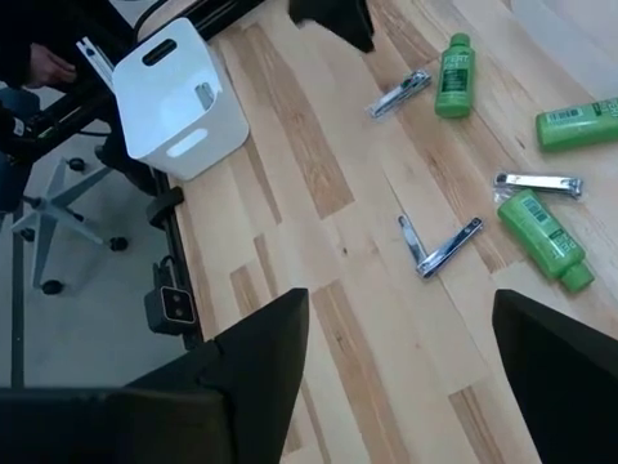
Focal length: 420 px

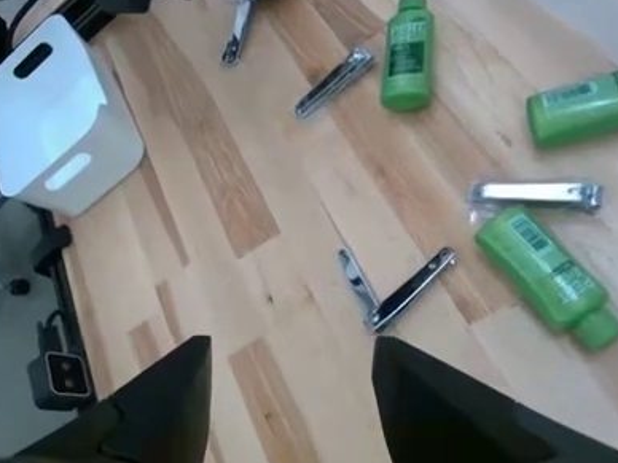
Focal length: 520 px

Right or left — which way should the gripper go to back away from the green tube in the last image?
left

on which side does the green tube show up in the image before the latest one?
right

